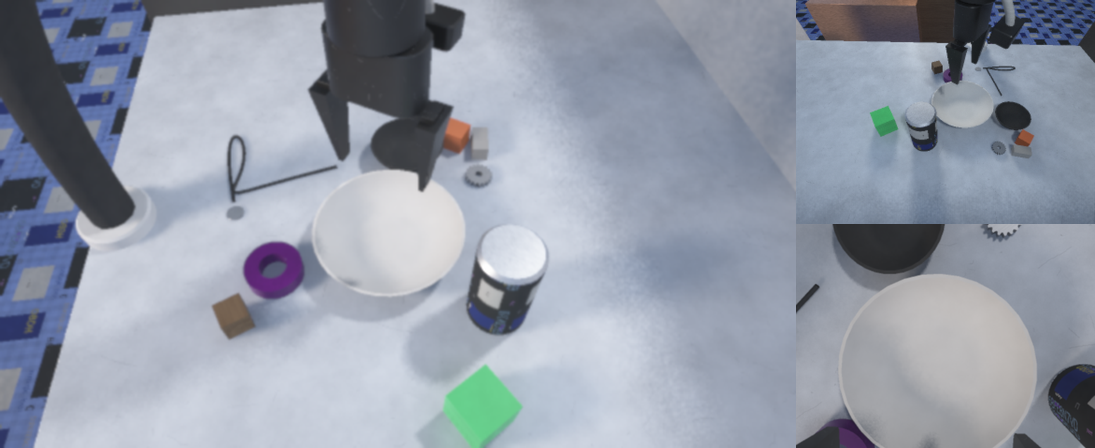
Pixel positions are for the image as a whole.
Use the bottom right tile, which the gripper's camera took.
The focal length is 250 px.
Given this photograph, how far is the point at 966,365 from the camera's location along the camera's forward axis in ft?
0.822

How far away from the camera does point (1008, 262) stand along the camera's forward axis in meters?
0.242

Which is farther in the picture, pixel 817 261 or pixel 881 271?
pixel 817 261

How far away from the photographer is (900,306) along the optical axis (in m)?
0.231

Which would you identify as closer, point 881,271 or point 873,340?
point 881,271

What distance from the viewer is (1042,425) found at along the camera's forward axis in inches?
10.28

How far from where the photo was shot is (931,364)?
0.251 m

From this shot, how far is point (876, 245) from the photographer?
23.7cm

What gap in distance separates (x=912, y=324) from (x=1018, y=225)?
5.31 inches

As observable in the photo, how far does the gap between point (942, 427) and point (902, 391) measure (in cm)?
5.5

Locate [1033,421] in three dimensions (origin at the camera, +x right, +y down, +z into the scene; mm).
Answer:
(93, 90, 261)

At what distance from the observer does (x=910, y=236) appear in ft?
0.775

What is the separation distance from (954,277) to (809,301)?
0.152 metres

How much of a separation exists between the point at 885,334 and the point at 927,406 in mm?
86

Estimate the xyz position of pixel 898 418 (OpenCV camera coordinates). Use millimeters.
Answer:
(-48, 84, 249)

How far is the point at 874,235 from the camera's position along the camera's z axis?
9.32 inches

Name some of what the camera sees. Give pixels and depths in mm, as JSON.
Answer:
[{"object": "bowl", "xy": [937, 370], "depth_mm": 252}, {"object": "gear", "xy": [1002, 225], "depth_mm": 230}, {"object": "can", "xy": [1091, 411], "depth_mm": 181}]
